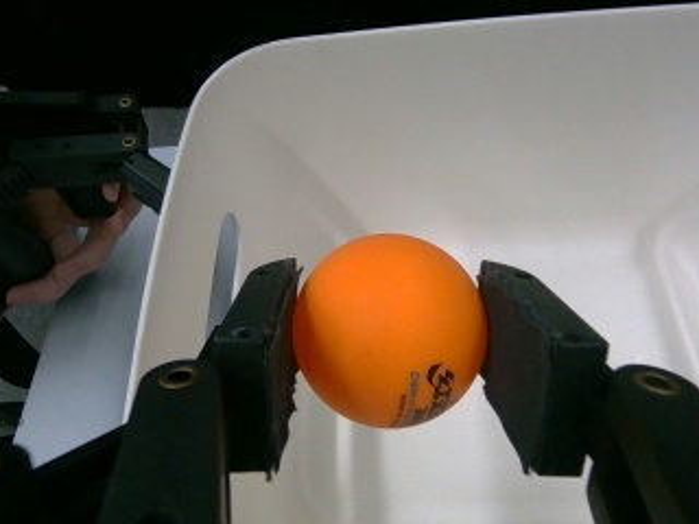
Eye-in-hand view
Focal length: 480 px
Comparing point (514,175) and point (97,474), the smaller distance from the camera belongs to point (97,474).
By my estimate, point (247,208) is 8.2 inches from the camera.
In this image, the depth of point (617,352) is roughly 10.3 inches.
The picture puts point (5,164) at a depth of 7.2 inches.
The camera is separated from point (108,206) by 8.7 inches.
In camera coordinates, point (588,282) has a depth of 11.1 inches.
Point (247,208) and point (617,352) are 8.3 inches apart.
